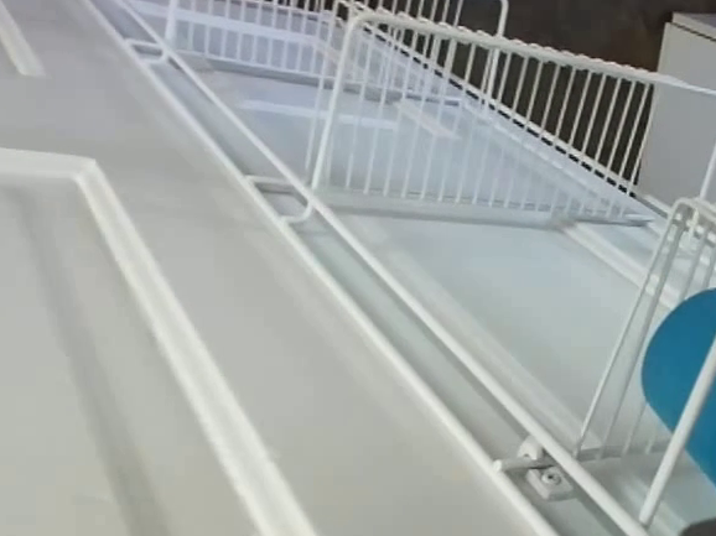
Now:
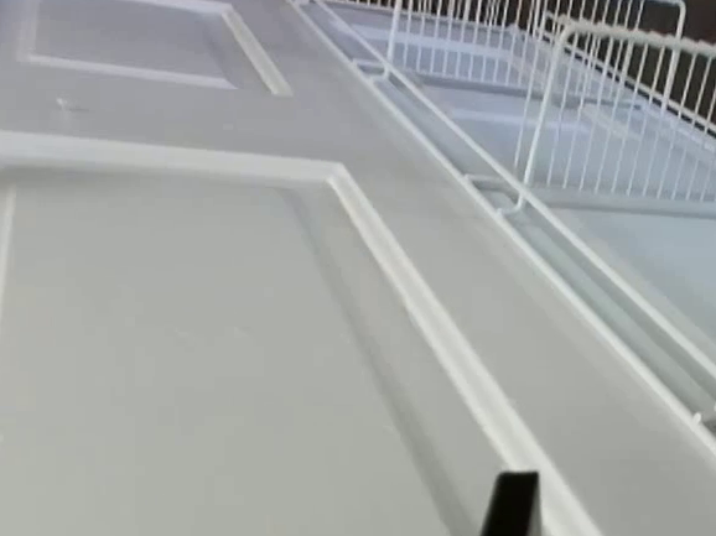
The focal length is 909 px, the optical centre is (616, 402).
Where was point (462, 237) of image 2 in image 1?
[235, 247]
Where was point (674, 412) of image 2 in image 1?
[472, 458]
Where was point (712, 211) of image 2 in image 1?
[534, 219]
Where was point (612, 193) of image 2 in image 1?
[421, 199]
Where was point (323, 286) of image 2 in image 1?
[45, 307]
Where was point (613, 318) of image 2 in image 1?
[410, 343]
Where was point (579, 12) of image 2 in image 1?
[392, 2]
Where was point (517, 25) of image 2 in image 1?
[324, 10]
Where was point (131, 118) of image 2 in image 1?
out of view
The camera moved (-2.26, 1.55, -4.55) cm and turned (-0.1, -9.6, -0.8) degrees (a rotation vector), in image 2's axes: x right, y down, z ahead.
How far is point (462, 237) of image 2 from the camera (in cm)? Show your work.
Match in image 1: (235, 247)
Lens distortion: small
With the camera's turn undone = (235, 247) rotated by (0.1, 9.6, 0.8) degrees = (406, 250)
Disparity in x = 406 - 462 = -56 px
Pixels from centre = 406 - 616 = -210 px
Depth = (focal length × move right - pixels from centre × move ahead) / disparity = (909 × (-2.26) - (-210) × (-4.55)) / (-56) = (-2054.34 - 955.5) / (-56) = -3009.84 / (-56) = 53.7 cm
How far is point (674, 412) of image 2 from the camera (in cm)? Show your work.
Match in image 1: (472, 458)
Lens distortion: small
With the camera's turn undone = (472, 458) rotated by (0.1, 9.6, 0.8) degrees = (625, 455)
Disparity in x = 625 - 674 = -49 px
Pixels from centre = 625 - 616 = 9 px
Depth = (focal length × move right - pixels from centre × move ahead) / disparity = (909 × (-2.26) - 9 × (-4.55)) / (-49) = (-2054.34 - (-40.95)) / (-49) = -2013.39 / (-49) = 41.1 cm
